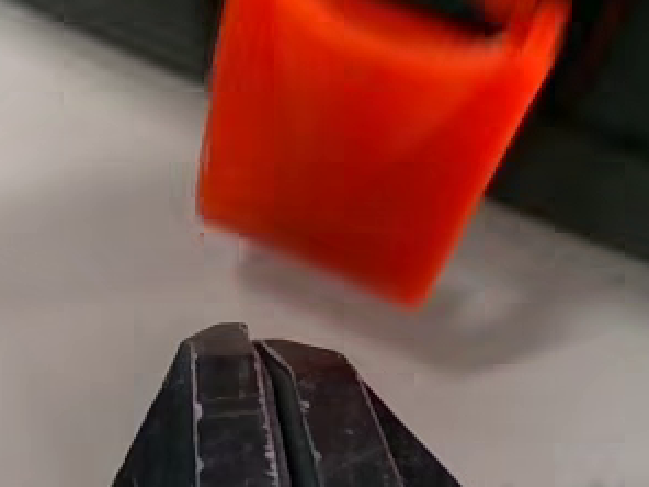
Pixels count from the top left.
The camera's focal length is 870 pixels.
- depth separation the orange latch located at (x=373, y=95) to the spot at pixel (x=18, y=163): 4 cm
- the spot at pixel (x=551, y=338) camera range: 11 cm
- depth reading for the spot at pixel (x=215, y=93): 8 cm
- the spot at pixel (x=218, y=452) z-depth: 7 cm
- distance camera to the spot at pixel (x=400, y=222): 8 cm
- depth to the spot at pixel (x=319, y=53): 8 cm
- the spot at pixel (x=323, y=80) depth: 8 cm
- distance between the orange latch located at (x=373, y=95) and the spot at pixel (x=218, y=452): 3 cm
